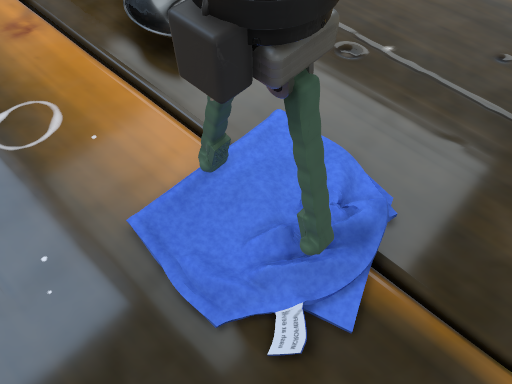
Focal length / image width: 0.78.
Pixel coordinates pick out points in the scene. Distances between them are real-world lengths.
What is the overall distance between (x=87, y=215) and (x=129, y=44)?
0.245 m

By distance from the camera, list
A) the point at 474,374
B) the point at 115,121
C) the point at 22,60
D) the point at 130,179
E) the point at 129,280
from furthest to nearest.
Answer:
the point at 22,60 → the point at 115,121 → the point at 130,179 → the point at 129,280 → the point at 474,374

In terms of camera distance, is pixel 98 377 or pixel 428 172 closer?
pixel 98 377

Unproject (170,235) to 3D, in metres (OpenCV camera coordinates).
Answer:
(-0.072, 0.037, 0.340)

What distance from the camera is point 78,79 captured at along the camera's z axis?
1.515 feet

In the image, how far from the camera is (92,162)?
393 millimetres

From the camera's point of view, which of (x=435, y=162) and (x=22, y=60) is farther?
(x=22, y=60)

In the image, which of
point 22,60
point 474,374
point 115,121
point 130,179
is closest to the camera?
point 474,374

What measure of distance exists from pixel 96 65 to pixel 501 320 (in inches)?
18.82

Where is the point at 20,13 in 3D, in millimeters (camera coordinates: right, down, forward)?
(-313, -237, 537)

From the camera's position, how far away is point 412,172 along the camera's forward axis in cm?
38.4

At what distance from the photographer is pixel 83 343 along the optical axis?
0.297 m

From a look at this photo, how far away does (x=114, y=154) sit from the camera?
15.70 inches

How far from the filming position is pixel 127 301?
31.5 centimetres

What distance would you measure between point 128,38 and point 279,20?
404 millimetres

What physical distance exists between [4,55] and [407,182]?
0.483m

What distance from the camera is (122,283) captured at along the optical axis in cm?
32.3

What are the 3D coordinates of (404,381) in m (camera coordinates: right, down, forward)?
(0.104, 0.132, 0.282)

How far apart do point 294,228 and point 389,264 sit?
0.273ft

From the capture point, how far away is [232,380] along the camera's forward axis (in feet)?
0.927

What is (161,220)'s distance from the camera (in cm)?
34.6

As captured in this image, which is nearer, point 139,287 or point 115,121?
point 139,287

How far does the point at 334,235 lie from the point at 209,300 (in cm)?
11.1
